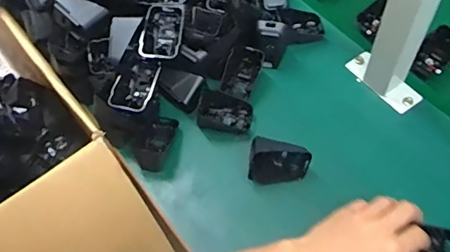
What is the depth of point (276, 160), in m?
0.53
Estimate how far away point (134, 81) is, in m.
0.55
